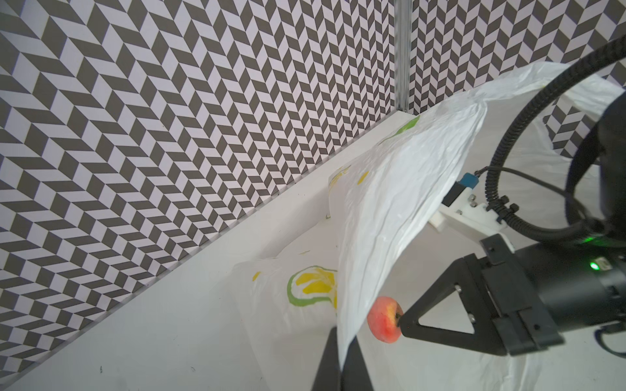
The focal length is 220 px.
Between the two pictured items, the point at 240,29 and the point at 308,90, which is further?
the point at 308,90

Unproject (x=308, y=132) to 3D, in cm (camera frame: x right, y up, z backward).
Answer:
(-7.0, 19.5, -56.2)

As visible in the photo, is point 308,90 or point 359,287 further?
point 308,90

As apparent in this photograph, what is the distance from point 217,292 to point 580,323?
18.47 inches

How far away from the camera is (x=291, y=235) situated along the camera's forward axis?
454 mm

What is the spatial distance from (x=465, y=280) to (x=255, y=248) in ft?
1.270

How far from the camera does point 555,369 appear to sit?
0.833 feet

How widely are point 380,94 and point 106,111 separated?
61.9cm

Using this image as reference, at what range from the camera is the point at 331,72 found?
1.740 feet

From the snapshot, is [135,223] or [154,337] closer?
[154,337]

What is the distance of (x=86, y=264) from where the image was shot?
39.0 cm

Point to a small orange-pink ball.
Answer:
(385, 317)

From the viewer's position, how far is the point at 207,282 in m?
0.423

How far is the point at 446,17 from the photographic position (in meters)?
0.514

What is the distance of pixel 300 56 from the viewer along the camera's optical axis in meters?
0.470

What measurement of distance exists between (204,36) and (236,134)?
15.3 centimetres

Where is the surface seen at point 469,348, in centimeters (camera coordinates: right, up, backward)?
(9.4, -8.9, -15.6)

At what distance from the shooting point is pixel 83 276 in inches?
15.51
